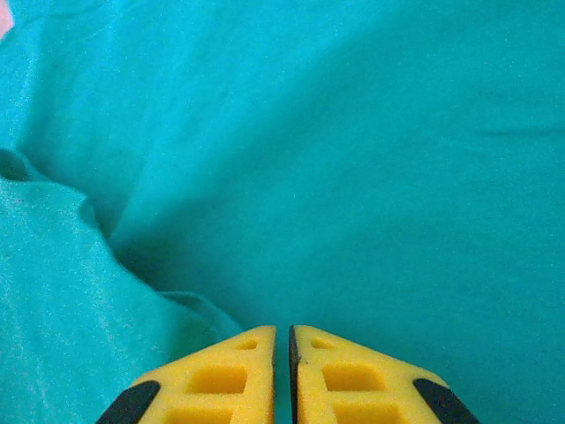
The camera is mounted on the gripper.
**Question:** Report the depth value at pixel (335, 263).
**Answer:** 9.4 cm.

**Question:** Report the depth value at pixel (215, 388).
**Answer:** 7.2 cm.

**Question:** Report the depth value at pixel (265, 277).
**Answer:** 10.4 cm.

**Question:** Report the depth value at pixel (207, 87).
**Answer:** 11.4 cm.

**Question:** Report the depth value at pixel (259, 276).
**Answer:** 10.5 cm.

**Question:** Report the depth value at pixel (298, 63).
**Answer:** 9.8 cm.

